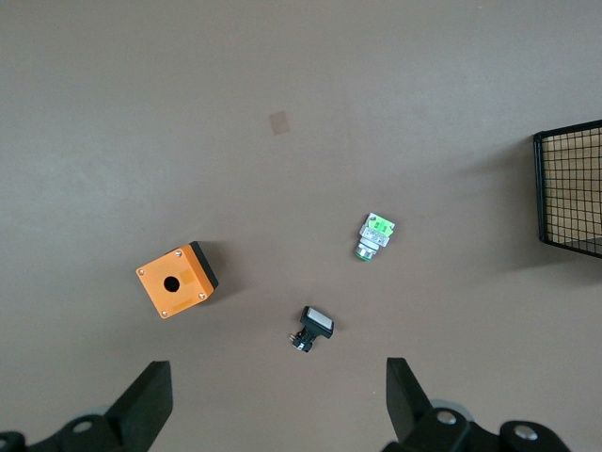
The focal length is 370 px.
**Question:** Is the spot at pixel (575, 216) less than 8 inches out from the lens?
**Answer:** nope

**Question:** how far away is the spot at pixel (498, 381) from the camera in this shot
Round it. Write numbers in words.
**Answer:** twenty-two inches

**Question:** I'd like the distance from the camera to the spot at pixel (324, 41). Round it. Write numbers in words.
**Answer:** nineteen inches

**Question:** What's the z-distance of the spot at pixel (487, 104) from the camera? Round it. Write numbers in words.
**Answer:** twenty inches

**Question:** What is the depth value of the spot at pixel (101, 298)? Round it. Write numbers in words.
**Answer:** twenty-two inches

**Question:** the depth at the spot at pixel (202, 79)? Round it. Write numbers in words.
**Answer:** twenty inches

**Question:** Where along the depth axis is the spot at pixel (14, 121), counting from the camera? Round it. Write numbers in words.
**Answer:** twenty inches

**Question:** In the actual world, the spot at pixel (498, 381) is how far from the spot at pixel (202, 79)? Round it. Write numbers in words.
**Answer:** twenty-five inches

